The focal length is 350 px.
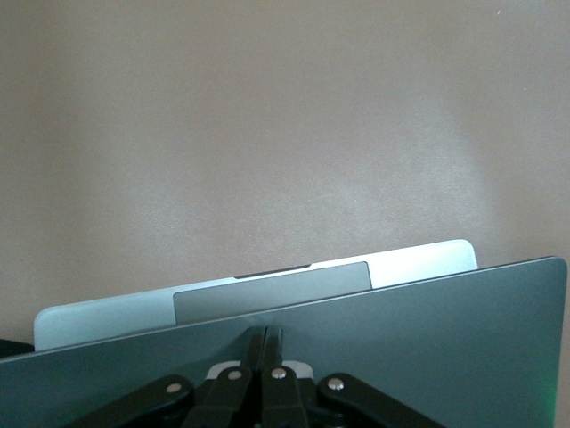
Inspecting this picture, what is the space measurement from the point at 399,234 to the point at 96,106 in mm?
240

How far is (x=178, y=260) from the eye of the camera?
23.6cm

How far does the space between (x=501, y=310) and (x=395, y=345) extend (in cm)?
5.9

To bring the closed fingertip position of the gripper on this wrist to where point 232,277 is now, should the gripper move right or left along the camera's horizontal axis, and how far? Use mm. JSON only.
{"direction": "left", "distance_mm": 27}

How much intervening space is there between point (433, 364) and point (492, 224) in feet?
0.477

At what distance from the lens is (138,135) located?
0.806 ft

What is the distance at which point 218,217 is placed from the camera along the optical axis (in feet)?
0.801

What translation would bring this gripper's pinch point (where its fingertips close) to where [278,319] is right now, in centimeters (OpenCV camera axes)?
(0.6, -1.3, 0.1)

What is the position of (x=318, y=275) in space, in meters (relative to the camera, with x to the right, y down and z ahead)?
(0.021, 0.040, 0.241)

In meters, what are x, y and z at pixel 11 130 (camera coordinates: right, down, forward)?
(-0.190, -0.060, 0.235)

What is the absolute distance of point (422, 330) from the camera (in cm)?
17.5

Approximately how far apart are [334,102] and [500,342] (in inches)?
7.69

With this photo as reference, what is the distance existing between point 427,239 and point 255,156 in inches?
5.67

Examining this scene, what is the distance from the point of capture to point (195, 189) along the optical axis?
0.245 meters

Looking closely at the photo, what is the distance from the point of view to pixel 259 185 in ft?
0.825

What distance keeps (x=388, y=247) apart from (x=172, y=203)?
160 millimetres

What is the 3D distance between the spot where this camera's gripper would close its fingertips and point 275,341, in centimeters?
2.3

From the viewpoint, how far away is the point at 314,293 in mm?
238

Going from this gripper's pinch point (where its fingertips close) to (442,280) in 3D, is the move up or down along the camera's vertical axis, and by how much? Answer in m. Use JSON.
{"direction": "up", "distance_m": 0.031}

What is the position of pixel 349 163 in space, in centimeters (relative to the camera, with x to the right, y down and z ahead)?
(4.7, -4.1, 26.3)

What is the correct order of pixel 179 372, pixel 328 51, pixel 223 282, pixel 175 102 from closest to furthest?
pixel 179 372, pixel 223 282, pixel 175 102, pixel 328 51

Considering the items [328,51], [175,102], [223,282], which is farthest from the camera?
[328,51]

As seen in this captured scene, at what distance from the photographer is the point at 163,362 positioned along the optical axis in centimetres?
16.2

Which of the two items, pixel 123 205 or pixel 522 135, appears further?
pixel 522 135

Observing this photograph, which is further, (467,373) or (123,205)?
(123,205)

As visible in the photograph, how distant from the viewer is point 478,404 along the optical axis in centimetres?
18.3

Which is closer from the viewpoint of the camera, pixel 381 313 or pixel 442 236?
pixel 381 313
